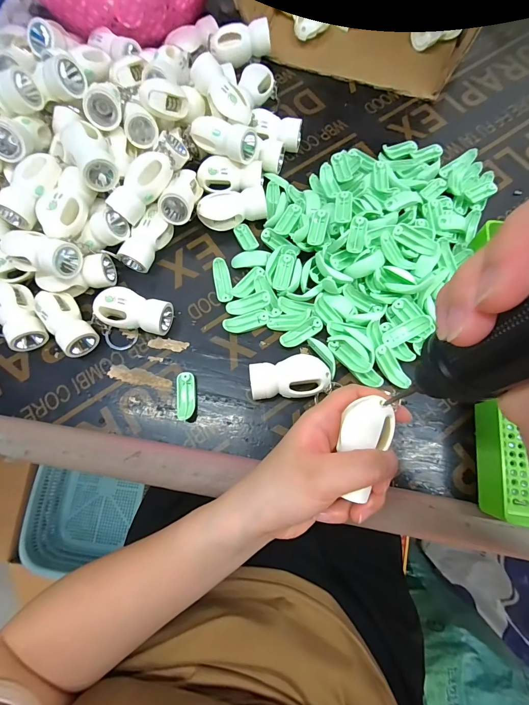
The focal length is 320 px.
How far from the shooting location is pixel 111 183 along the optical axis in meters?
0.282

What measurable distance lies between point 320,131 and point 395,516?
1.293ft

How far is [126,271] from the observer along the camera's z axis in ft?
1.048

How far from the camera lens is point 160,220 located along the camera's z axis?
11.93 inches

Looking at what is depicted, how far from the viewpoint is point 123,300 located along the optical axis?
27.8 cm

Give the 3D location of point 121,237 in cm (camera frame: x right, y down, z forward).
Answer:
(-13.1, -10.5, 29.6)

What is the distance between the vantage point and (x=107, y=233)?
0.939 ft

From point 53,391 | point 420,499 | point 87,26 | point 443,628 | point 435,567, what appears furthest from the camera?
point 435,567

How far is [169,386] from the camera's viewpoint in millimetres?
289

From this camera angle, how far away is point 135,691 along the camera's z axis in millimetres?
246

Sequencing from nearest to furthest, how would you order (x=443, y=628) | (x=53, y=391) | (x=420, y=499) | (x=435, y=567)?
1. (x=420, y=499)
2. (x=53, y=391)
3. (x=443, y=628)
4. (x=435, y=567)

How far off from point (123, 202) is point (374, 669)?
46.2 cm

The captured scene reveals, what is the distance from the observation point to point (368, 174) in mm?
326

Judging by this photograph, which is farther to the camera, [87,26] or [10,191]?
[87,26]

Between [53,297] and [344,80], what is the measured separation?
1.322 ft

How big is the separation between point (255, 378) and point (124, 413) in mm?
121

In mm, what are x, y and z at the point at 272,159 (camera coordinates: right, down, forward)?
(8, -195, 328)

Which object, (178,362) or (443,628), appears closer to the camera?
(178,362)

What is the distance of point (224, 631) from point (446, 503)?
0.213 m

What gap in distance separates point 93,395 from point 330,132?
0.372 m

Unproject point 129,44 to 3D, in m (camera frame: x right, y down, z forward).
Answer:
(-0.142, -0.324, 0.341)

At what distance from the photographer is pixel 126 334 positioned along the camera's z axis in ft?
0.995

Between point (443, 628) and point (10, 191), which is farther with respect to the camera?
point (443, 628)
